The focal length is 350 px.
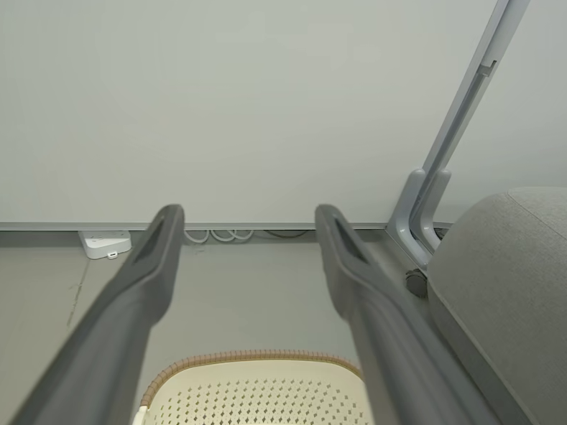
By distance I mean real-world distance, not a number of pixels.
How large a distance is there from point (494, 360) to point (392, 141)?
0.445m

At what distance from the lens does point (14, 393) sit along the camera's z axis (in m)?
0.482

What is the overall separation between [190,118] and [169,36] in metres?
0.141

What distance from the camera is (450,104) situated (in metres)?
0.759

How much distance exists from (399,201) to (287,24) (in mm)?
513

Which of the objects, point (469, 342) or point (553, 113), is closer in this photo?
point (469, 342)

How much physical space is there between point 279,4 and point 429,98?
37.5cm

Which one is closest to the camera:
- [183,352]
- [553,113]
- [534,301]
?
[534,301]

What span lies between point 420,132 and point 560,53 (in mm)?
346

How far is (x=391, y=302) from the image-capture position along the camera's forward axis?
0.068m

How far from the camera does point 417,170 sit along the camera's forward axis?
33.31 inches

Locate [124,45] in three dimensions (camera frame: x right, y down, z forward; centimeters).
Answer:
(-25.0, -26.3, 51.8)

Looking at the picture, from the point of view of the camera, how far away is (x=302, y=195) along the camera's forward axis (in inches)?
31.35

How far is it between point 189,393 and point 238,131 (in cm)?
44.0

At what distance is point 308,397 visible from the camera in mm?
502

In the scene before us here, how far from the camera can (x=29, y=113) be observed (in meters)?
0.536

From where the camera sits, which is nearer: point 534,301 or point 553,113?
point 534,301

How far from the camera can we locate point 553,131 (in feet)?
2.929

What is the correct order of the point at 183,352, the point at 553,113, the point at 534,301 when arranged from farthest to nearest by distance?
the point at 553,113 → the point at 183,352 → the point at 534,301

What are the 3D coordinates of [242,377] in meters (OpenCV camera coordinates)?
(-0.054, 0.213, 0.463)

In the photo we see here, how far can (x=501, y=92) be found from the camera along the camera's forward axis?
0.781 meters

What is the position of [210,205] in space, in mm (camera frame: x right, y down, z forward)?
(-158, -15, 745)

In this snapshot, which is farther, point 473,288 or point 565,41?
point 565,41
